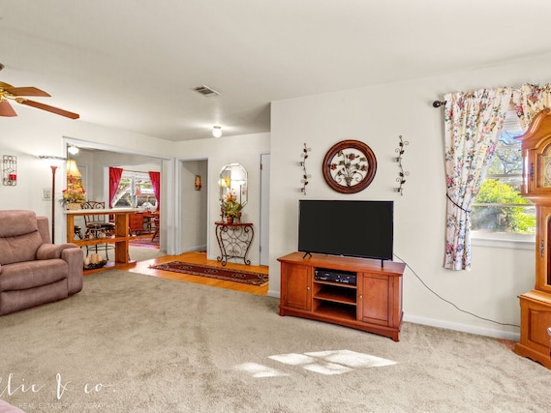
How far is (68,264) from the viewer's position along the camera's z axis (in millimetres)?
3558

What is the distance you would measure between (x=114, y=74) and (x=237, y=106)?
1.43 metres

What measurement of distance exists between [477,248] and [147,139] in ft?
18.3

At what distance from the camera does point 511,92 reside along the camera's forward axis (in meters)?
2.45

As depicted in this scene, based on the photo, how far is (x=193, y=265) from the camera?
528 cm

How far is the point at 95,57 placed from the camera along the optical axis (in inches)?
101

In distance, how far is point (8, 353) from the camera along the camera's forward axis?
7.49 feet

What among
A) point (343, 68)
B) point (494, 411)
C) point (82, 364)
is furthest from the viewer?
point (343, 68)

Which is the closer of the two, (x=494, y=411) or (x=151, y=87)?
(x=494, y=411)

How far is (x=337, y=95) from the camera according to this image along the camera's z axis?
3.25m

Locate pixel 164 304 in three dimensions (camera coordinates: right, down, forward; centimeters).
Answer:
(-127, 112, 336)

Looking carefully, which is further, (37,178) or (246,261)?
(246,261)

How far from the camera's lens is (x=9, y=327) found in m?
2.75

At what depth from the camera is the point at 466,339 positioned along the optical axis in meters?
2.50

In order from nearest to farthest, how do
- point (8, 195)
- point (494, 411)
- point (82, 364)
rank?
point (494, 411) → point (82, 364) → point (8, 195)

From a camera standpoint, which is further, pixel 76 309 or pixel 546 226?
pixel 76 309

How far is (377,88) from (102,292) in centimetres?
413

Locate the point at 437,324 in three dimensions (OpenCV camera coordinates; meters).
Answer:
(1.59, 1.16, 2.79)

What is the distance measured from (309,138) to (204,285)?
96.8 inches

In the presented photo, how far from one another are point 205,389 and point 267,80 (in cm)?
276

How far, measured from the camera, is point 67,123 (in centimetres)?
449

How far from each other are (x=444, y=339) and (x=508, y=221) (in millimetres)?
1237

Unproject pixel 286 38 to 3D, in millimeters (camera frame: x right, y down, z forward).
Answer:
(84, -1303, 2237)
